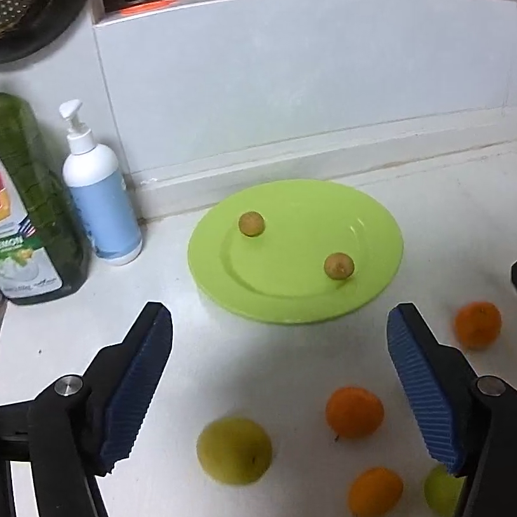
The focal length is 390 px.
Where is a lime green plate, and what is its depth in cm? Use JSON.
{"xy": [367, 279], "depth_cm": 35.1}
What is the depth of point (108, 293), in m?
0.375
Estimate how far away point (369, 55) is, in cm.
45.4
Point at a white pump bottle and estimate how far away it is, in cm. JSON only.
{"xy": [100, 197], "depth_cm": 35.4}
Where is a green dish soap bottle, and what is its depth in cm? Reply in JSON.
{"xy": [5, 197], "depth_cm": 28.7}
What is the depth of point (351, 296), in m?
0.334
